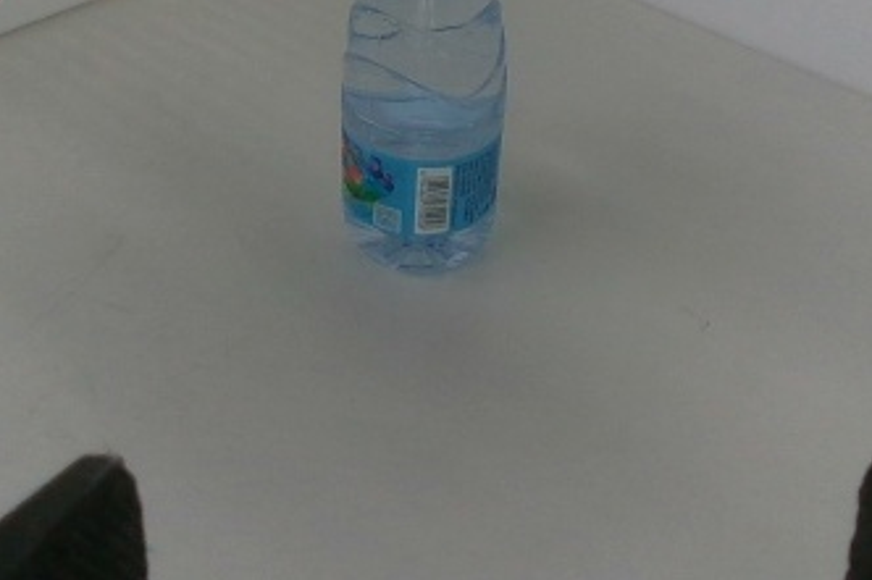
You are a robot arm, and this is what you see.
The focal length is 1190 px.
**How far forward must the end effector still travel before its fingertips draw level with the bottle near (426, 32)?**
~31.5 cm

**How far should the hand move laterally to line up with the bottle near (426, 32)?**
1.3 cm left

